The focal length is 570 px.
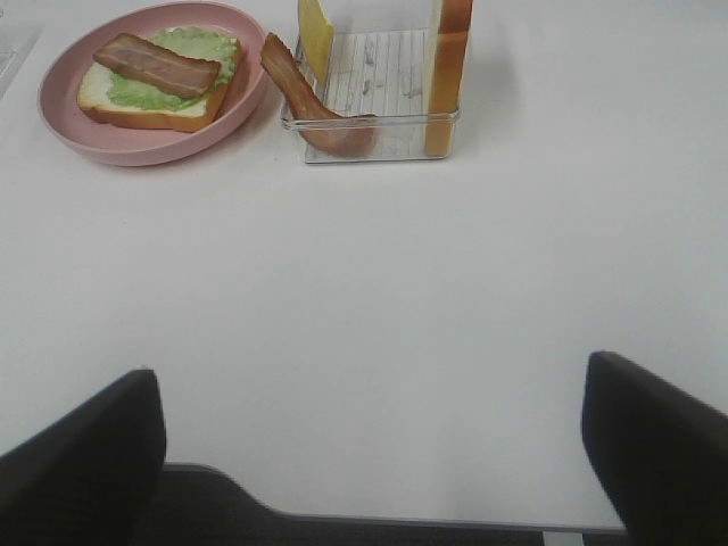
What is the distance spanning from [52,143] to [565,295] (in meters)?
0.44

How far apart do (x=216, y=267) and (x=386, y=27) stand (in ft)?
0.97

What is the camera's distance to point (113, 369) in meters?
0.37

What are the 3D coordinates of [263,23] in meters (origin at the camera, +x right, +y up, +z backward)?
(-0.103, 0.233, -0.583)

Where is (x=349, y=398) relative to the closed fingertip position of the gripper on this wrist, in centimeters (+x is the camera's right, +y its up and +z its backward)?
(-0.9, -5.7, -22.3)

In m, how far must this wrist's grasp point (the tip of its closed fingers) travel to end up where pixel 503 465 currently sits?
0.22

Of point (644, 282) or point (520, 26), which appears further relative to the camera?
point (520, 26)

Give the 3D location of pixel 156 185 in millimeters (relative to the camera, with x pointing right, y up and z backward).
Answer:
(-168, 54, -463)

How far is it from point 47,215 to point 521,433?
1.275 feet

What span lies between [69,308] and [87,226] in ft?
0.24

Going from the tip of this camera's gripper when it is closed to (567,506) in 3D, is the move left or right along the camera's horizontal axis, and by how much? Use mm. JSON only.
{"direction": "right", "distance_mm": 105}

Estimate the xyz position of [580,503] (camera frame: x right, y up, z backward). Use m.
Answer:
(0.112, -0.131, -0.299)

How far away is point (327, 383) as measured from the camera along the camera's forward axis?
1.148 ft

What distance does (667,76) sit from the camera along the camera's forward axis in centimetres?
47.0

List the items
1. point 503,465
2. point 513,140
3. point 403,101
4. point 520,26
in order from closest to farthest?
point 503,465
point 513,140
point 403,101
point 520,26

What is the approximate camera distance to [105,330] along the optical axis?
0.39 metres

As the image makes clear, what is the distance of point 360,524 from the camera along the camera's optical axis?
30.6 cm

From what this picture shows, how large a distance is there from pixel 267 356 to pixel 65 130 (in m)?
0.29

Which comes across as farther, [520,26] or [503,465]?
[520,26]

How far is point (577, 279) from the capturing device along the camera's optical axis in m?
0.37

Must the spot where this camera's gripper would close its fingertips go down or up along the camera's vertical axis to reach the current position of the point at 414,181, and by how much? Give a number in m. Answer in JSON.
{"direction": "up", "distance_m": 0.086}

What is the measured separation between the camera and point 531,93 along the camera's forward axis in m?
0.48

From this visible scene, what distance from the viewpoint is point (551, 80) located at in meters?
0.48

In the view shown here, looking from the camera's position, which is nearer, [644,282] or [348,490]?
[348,490]

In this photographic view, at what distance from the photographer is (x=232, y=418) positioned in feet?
1.13

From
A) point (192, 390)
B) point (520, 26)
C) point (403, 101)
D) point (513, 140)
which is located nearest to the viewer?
point (192, 390)

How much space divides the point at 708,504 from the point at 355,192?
367 millimetres
